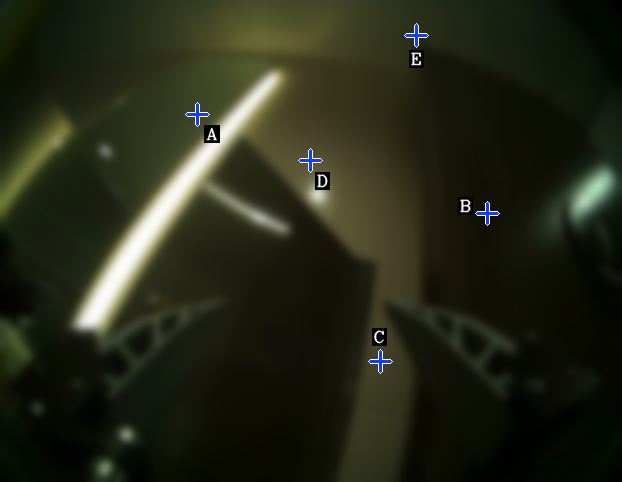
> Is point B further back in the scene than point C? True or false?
False.
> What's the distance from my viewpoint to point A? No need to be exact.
81 cm.
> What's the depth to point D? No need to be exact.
75 cm.
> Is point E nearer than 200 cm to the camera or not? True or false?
True.
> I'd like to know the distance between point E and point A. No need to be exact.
109 cm.
